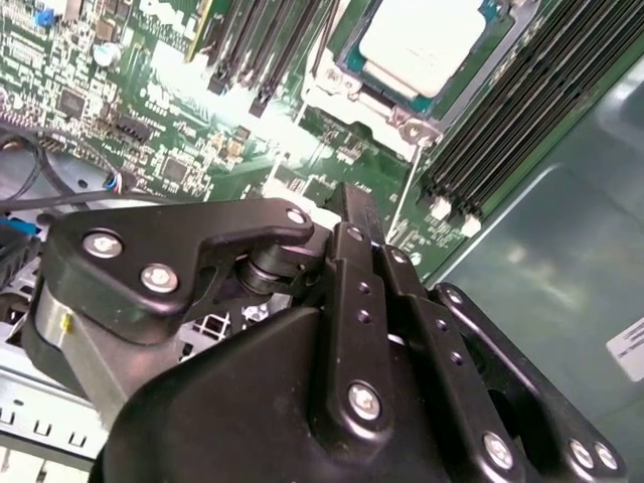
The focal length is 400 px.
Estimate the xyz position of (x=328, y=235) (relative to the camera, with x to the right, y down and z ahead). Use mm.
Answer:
(3, -1, 125)

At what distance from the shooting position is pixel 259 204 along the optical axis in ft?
0.362

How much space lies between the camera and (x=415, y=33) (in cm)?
16.9

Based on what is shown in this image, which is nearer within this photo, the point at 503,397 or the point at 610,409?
the point at 503,397

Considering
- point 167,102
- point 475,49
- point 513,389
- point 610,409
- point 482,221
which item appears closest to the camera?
point 513,389

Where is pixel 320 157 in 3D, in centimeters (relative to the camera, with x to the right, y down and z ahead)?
(0.0, -4.3, 21.1)

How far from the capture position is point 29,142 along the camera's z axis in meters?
0.205

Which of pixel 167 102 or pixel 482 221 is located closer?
pixel 167 102

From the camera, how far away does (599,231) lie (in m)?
0.158

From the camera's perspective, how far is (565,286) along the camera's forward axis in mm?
161

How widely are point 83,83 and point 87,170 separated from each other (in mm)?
55

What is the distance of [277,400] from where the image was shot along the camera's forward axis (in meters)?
0.064

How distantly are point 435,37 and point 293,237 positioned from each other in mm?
120

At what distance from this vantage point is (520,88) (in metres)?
0.186

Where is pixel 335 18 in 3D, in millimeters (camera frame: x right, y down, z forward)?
(7, -97, 173)

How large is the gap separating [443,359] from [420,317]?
14 millimetres

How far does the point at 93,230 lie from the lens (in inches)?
2.88

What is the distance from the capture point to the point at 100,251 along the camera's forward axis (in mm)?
70

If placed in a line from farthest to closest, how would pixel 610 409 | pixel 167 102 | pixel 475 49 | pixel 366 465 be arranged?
pixel 167 102
pixel 475 49
pixel 610 409
pixel 366 465

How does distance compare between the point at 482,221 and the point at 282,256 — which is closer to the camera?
the point at 282,256

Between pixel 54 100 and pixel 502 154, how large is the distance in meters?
0.229

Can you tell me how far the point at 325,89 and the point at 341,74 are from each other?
0.010 m

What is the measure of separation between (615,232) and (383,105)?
0.110 metres
